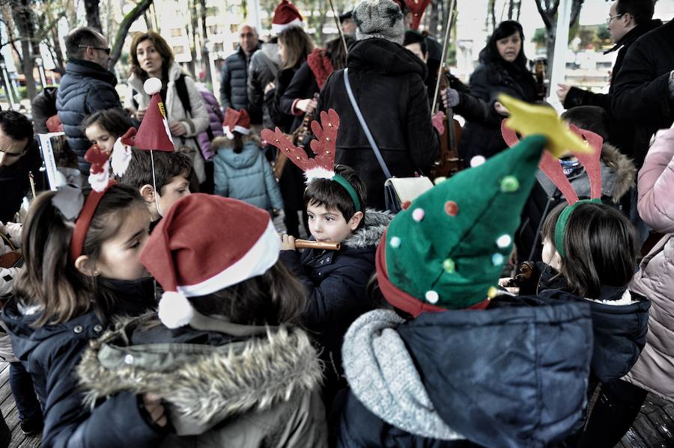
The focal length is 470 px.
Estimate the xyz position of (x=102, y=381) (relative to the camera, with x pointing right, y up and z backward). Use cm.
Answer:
(-50, -34, -101)

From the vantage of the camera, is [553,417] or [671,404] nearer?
[553,417]

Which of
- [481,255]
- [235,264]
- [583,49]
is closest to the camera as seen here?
[481,255]

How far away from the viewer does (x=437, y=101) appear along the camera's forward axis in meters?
3.53

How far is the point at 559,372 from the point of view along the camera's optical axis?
88 centimetres

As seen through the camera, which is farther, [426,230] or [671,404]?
[671,404]

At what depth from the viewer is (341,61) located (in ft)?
10.8

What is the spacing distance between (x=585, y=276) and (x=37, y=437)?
2.39m

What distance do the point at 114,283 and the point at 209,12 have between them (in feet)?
41.2

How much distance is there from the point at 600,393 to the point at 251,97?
3859 millimetres

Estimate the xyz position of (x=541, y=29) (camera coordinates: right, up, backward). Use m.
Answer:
(3.55, 3.39, -8.20)

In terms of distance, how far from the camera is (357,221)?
195 cm

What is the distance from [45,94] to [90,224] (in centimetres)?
334

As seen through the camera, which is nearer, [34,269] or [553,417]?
[553,417]

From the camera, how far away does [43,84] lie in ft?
21.1

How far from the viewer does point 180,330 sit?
1.08 metres

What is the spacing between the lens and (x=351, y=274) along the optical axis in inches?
68.6

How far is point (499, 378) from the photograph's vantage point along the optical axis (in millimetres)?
872

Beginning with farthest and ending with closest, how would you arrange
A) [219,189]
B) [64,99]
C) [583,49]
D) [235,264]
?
[583,49], [219,189], [64,99], [235,264]

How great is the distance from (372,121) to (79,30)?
6.35ft

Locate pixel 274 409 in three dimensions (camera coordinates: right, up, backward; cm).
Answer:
(-14, -42, -107)

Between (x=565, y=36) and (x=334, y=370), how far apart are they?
567 centimetres

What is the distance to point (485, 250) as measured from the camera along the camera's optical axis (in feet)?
2.81
